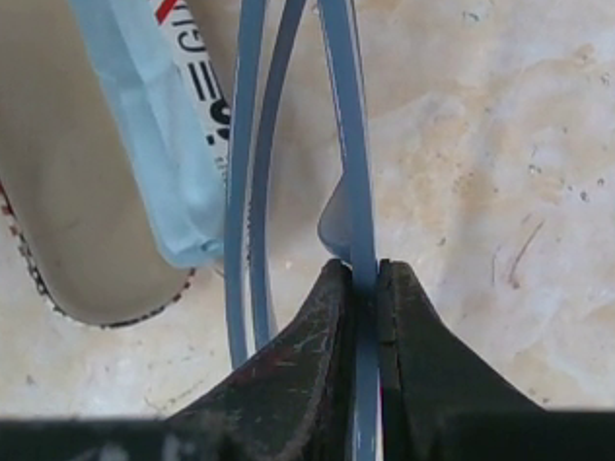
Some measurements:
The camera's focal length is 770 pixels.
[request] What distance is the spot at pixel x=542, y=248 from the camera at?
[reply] approx. 10.7in
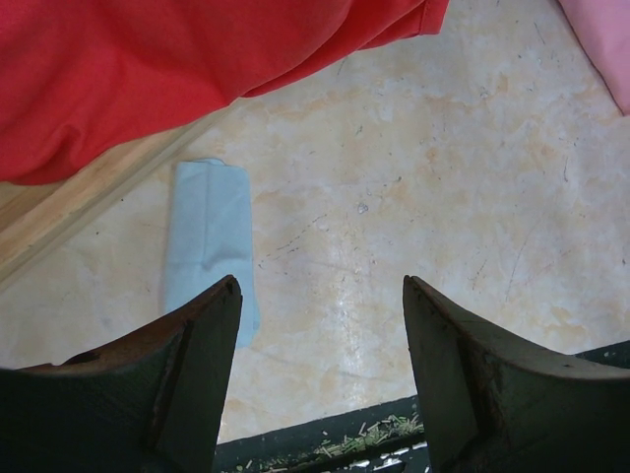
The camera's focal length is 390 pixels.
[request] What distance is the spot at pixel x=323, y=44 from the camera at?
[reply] approx. 7.1in
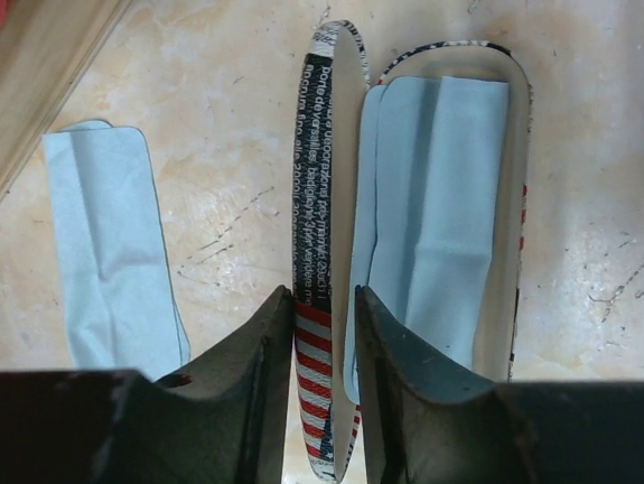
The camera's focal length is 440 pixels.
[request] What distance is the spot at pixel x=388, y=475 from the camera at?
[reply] approx. 2.7in
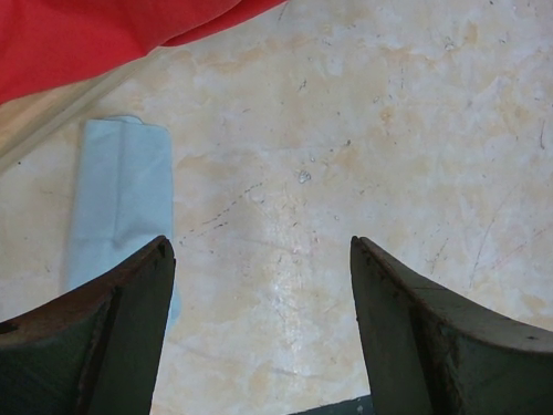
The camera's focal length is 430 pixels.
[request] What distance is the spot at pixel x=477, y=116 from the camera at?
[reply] approx. 14.3in
